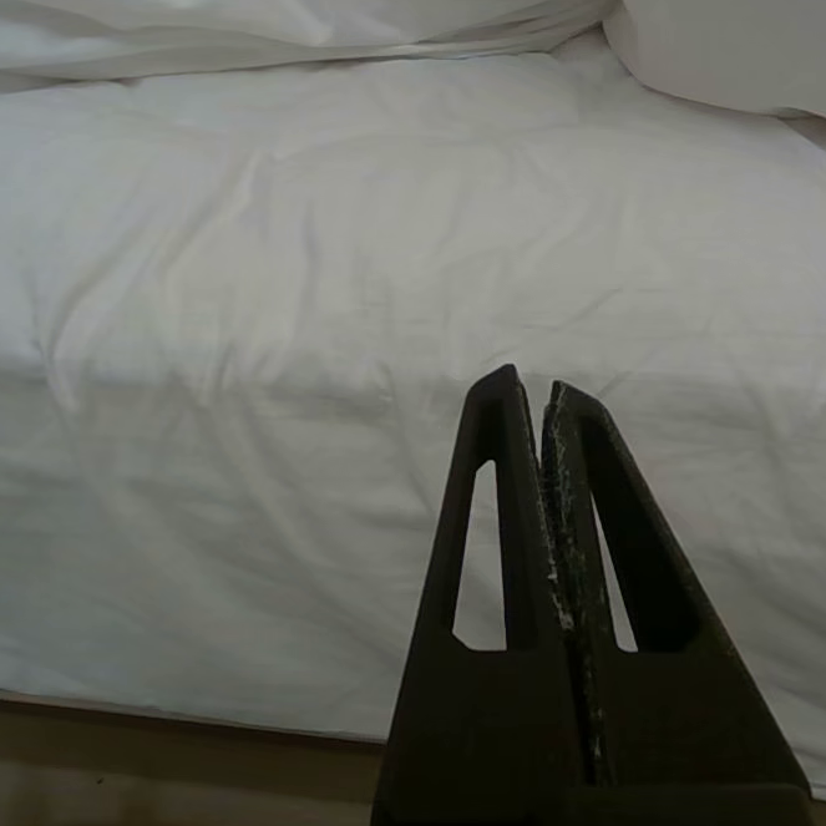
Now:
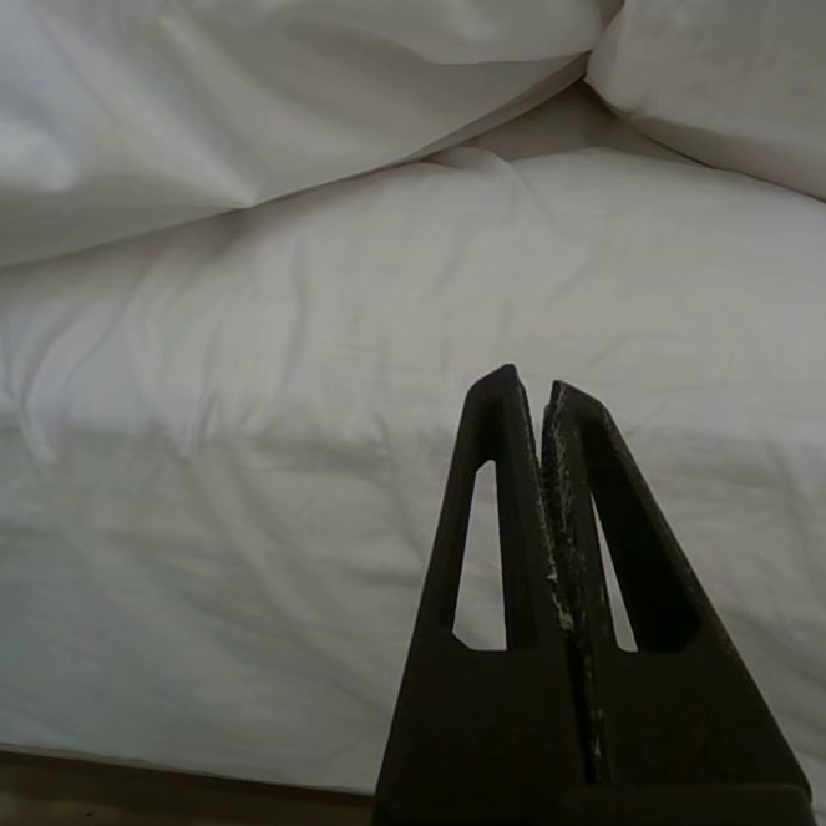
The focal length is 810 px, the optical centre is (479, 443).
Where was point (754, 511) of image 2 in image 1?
[735, 452]
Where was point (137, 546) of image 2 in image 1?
[156, 493]
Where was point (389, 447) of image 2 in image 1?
[394, 395]
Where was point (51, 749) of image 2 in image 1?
[70, 699]
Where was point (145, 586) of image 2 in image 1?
[162, 532]
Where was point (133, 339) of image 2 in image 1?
[154, 296]
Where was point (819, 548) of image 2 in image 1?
[796, 487]
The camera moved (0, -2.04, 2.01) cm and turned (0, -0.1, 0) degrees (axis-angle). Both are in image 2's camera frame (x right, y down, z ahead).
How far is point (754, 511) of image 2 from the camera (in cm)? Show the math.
In image 1: (735, 452)
Lens distortion: small
Without the rotation = (735, 452) rotated by (0, 0.1, 0) degrees = (737, 452)
Shift in y = 452 − 511 = -59 px
Pixels from centre = 452 − 443 = 9 px
Depth = (focal length × move down − pixels from centre × move ahead) ÷ shift = (810 × (-2.04) − 9 × 2.01) ÷ (-59) = (-1652.4 − 18.09) ÷ (-59) = -1670.49 ÷ (-59) = 28.3 cm
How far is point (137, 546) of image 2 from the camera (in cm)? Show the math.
In image 1: (156, 493)
Lens distortion: small
Without the rotation = (156, 493) rotated by (0, 0.1, 0) degrees = (158, 493)
Shift in y = 493 − 546 = -53 px
Pixels from centre = 493 − 443 = 50 px
Depth = (focal length × move down − pixels from centre × move ahead) ÷ shift = (810 × (-2.04) − 50 × 2.01) ÷ (-53) = (-1652.4 − 100.5) ÷ (-53) = -1752.9 ÷ (-53) = 33.1 cm
